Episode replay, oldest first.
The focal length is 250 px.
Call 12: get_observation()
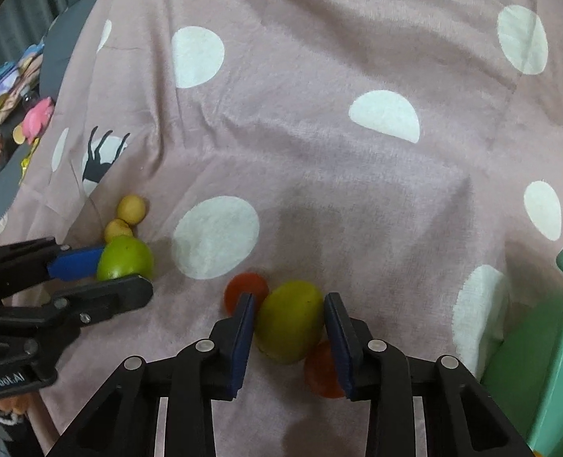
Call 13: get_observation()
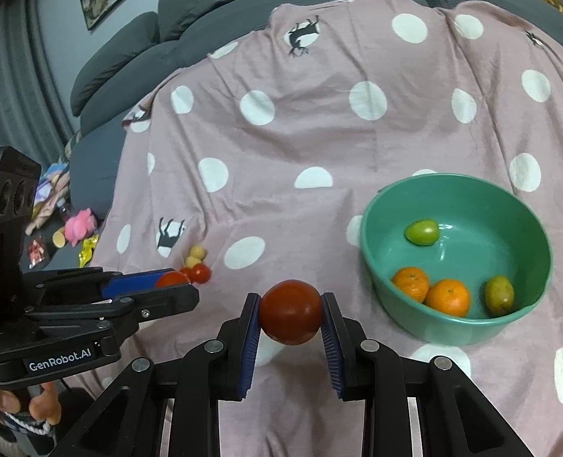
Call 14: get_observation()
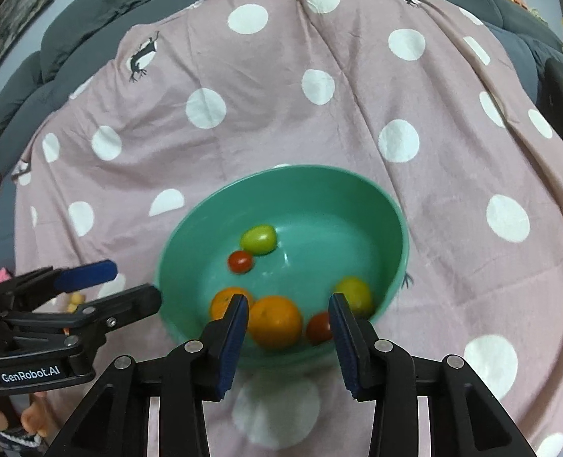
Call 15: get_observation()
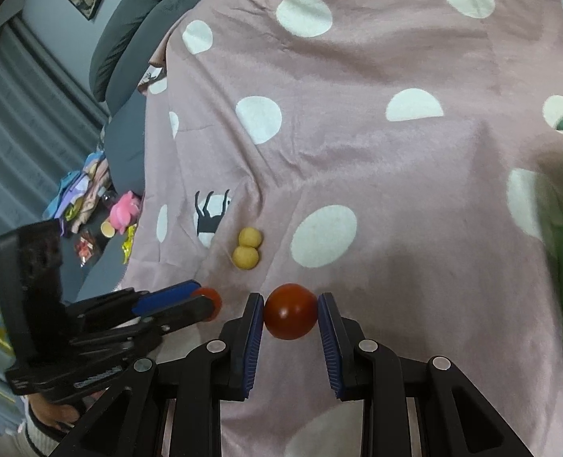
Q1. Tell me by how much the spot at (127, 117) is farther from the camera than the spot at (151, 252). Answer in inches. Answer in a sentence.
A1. I'd say 6.8 inches.

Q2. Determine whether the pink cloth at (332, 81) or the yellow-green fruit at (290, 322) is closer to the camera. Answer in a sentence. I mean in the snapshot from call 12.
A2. The yellow-green fruit is closer to the camera.

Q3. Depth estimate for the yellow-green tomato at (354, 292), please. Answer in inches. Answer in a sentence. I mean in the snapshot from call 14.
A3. That's 7.3 inches.

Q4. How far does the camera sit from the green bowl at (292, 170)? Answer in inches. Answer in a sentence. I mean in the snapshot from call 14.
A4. It's 10.2 inches away.

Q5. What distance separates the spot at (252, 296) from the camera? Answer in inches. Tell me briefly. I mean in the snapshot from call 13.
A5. 4.5 inches from the camera.

